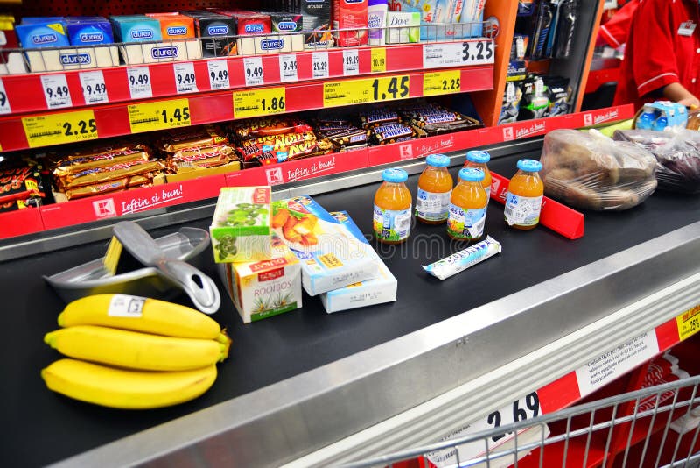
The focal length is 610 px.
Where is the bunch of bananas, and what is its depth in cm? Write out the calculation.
Location: (134, 352)
Edges: (45, 340), (227, 352)
Size in the image = √((227 − 45)² + (352 − 340)²) = 182 px
Real size ≈ 18.3 cm
Distance from the camera = focal length × real size / size in the image = 610 × 18.3 / 182 = 61.3 cm
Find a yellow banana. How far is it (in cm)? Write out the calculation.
Location: (135, 348)
Edges: (44, 339), (226, 357)
Size in the image = √((226 − 44)² + (357 − 339)²) = 183 px
Real size ≈ 18.1 cm
Distance from the camera = focal length × real size / size in the image = 610 × 18.1 / 183 = 60.3 cm
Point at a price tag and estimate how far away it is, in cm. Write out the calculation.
Location: (365, 90)
Edges: (323, 95), (408, 86)
Size in the image = √((408 − 323)² + (95 − 86)²) = 85 px
Real size ≈ 17.4 cm
Distance from the camera = focal length × real size / size in the image = 610 × 17.4 / 85 = 124.9 cm
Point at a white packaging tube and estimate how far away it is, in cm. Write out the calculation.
Location: (464, 258)
Edges: (430, 273), (500, 243)
Size in the image = √((500 − 430)² + (273 − 243)²) = 76 px
Real size ≈ 10.4 cm
Distance from the camera = focal length × real size / size in the image = 610 × 10.4 / 76 = 83.5 cm
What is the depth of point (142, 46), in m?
1.005
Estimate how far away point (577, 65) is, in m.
1.612
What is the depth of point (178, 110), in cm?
108.4
